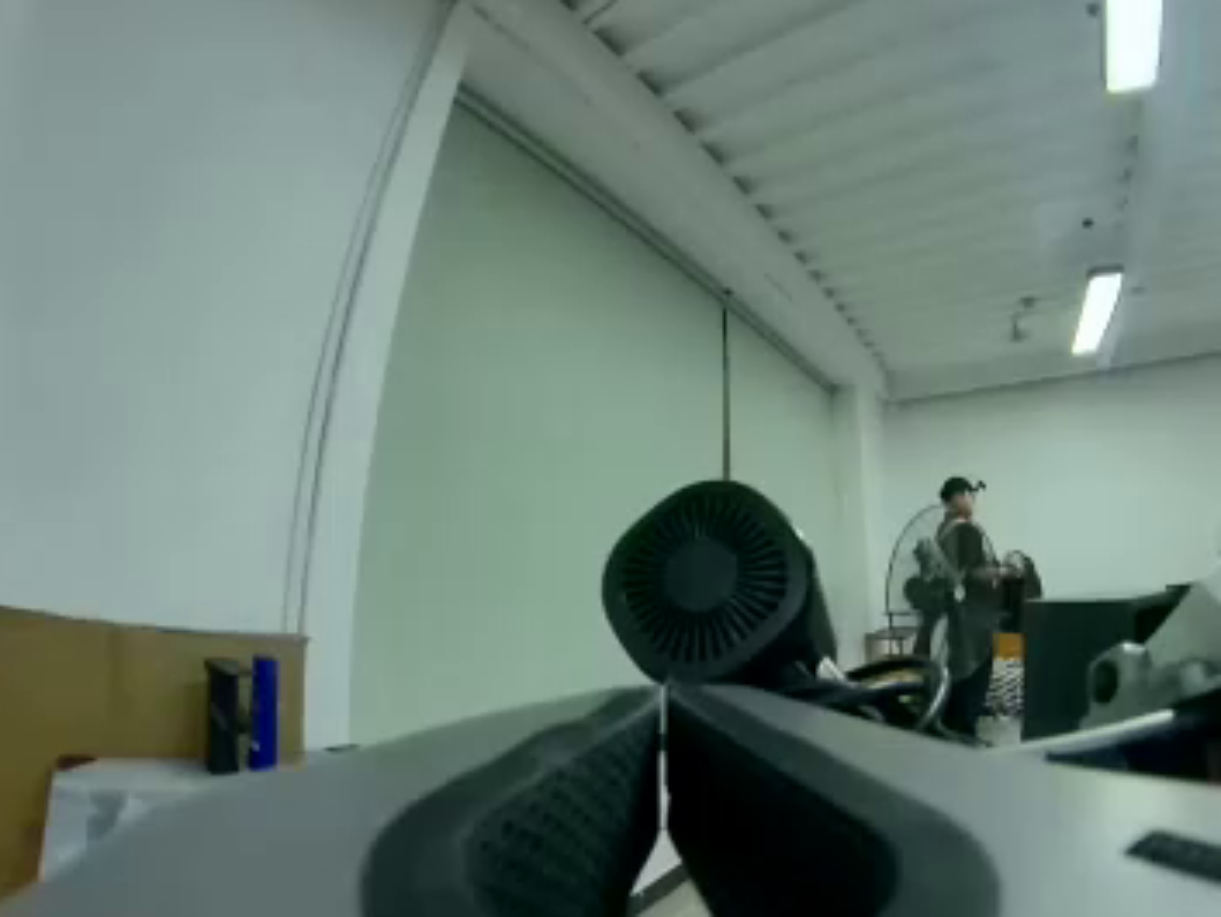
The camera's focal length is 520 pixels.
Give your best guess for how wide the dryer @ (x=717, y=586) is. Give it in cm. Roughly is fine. 7
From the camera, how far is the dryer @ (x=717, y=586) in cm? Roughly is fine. 16
